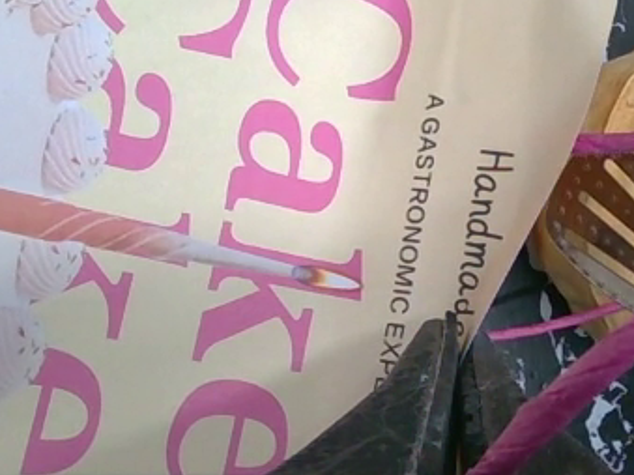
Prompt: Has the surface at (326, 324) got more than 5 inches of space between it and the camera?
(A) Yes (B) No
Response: A

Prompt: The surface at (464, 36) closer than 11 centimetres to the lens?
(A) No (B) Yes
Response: A

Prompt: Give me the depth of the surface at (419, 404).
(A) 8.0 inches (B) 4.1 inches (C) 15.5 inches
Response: B

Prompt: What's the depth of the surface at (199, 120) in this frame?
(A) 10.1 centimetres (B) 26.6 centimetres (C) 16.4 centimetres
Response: C

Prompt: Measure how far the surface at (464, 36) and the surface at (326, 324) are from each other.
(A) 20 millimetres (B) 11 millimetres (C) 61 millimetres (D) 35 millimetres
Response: C

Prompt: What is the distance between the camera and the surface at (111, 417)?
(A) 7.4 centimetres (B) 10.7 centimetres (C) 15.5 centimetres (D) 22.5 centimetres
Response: C

